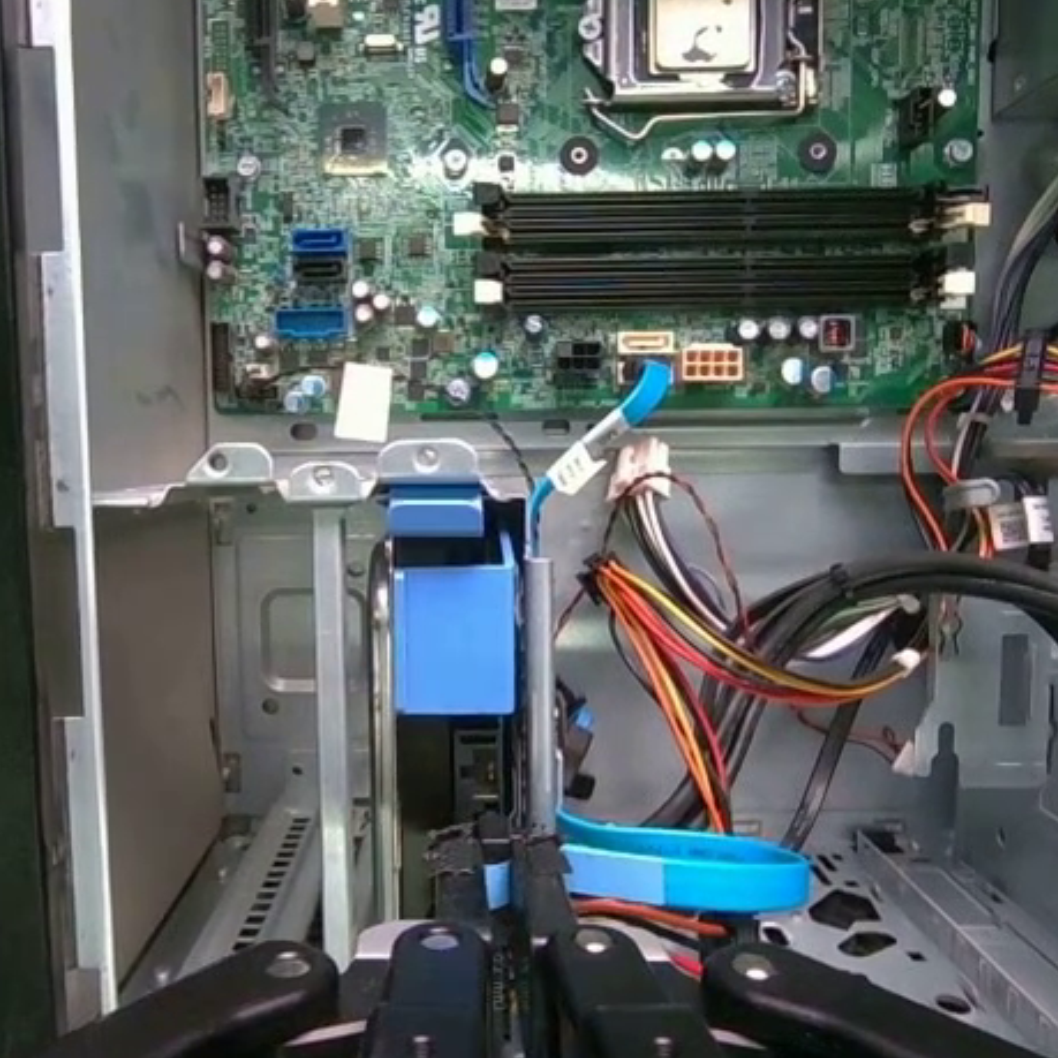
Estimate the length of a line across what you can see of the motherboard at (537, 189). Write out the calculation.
Real span ≈ 24.2 cm
Endpoints: (203, 189), (976, 189)
Span in pixels = 976 - 203 = 773 px
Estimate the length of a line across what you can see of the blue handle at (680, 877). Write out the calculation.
Real span ≈ 1.4 cm
Endpoints: (677, 906), (687, 831)
Span in pixels = √((687 - 677)² + (906 - 831)²) = 76 px
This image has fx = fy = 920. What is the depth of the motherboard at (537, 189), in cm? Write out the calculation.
Depth = focal length · real span / span in pixels = 920 · 24.2 / 773 = 28.8 cm
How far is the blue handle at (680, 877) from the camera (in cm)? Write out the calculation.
Depth = focal length · real span / span in pixels = 920 · 1.4 / 76 = 16.9 cm
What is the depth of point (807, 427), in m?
0.304
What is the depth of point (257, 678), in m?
0.321
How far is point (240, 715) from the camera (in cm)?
32.1
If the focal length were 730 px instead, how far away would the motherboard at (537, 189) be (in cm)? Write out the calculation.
Depth = focal length · real span / span in pixels = 730 · 24.2 / 773 = 22.9 cm
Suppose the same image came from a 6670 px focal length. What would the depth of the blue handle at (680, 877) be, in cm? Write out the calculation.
Depth = focal length · real span / span in pixels = 6670 · 1.4 / 76 = 122.9 cm
